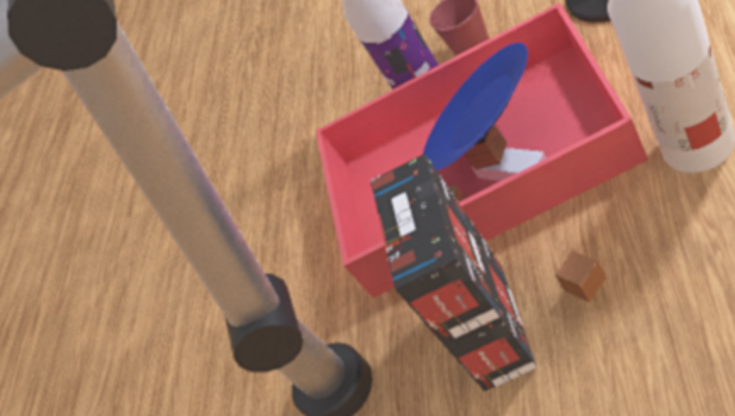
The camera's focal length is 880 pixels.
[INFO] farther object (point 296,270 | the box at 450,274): point 296,270
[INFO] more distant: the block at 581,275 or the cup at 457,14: the cup
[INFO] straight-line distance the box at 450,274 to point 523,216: 28.1 centimetres
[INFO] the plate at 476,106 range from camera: 113.8 centimetres
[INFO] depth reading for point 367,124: 125.0 centimetres
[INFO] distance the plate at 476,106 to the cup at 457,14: 22.2 centimetres
